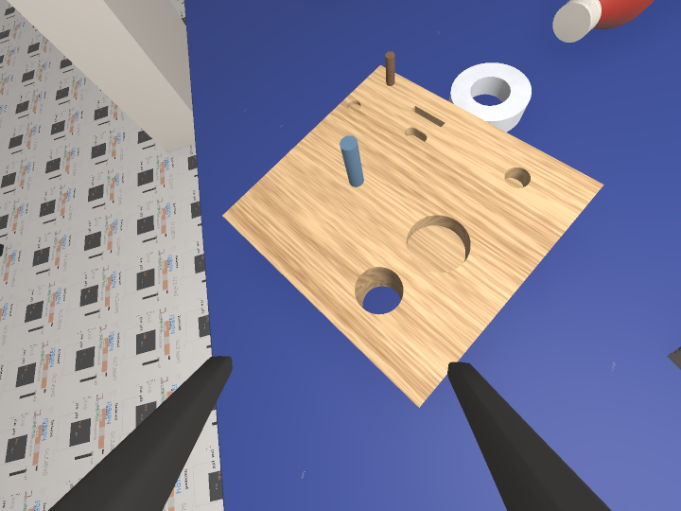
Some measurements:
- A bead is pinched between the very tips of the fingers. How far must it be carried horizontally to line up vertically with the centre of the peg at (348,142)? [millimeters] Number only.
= 125
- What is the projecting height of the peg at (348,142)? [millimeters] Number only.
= 40
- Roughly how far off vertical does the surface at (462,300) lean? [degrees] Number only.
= 90
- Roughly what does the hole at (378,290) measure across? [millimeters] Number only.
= 30
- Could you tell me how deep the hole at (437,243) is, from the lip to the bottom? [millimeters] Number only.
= 16
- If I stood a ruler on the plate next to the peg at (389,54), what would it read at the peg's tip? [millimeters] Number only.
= 24
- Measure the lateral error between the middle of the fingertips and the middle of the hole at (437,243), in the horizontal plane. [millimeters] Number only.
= 88
